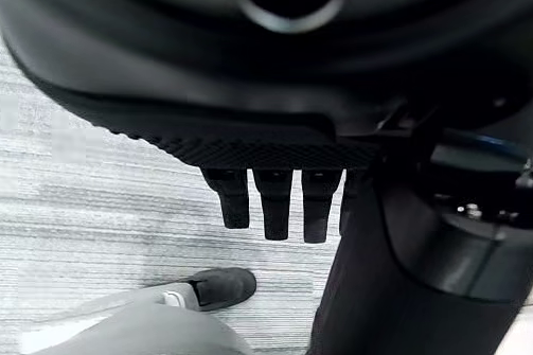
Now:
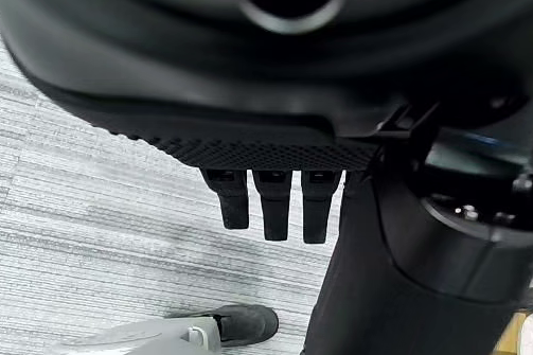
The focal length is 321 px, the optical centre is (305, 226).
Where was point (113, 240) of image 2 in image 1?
[72, 217]
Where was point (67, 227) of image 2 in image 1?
[20, 210]
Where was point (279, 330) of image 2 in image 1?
[258, 288]
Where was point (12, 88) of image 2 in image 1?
out of view
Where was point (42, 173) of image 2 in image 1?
out of view
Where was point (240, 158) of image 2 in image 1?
on the gripper
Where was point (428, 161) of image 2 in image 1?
on the gripper
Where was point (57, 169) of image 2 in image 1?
out of view
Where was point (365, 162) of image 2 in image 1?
on the gripper
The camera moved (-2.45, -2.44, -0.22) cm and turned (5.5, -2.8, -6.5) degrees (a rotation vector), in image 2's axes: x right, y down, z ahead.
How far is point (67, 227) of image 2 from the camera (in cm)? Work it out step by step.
Same point in image 1: (20, 210)
Lens distortion: small
Without the rotation = (20, 210) rotated by (-5.5, 2.8, 6.5) degrees = (50, 211)
Shift in x = 50 - 67 = -17 px
Pixels from centre = 50 - 305 = -255 px
Depth = (focal length · move right - pixels from centre · move ahead) / shift = (321 · (-2.45) - (-255) · (-0.22)) / (-17) = (-786.45 - 56.1) / (-17) = -842.55 / (-17) = 49.6 cm
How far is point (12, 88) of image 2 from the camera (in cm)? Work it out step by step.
Same point in image 1: out of view, so can't triangulate
Depth ≈ 48.9 cm
